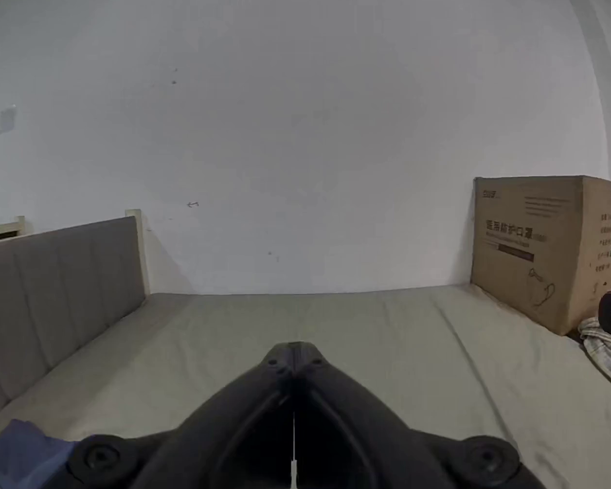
I'd like the distance from the camera to the spot at <334, 13>. I need it in cm. Number only.
92.4

Camera distance of the spot at <126, 71> (cm)? Number only.
94.1

The spot at <531, 172> — depth (cm)? Number only.
108.0

Distance from camera: which is greater, the spot at <276, 63> or the spot at <426, 281>?
spot at <426, 281>

Judging from the image, how far is the spot at <234, 38> from the spot at <531, 172> (cm)? Number only.
156.6

Less than 39 cm from the camera: is that where the spot at <234, 38> is? Reply YES or NO.
NO

Check: the spot at <335, 301> nearer than 60 cm to camera? Reply YES or NO.
NO

dist the spot at <426, 281> to the spot at <334, 13> (cm)? Number only.
126.9

